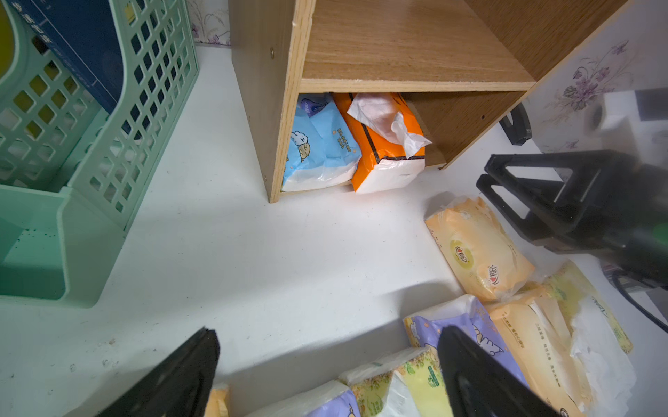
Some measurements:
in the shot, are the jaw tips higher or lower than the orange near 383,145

The jaw tips are lower in the shot.

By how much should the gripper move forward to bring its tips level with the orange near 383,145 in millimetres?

Around 217mm forward.

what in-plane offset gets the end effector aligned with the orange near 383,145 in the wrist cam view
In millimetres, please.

Correction is 63mm to the right and 23mm up.

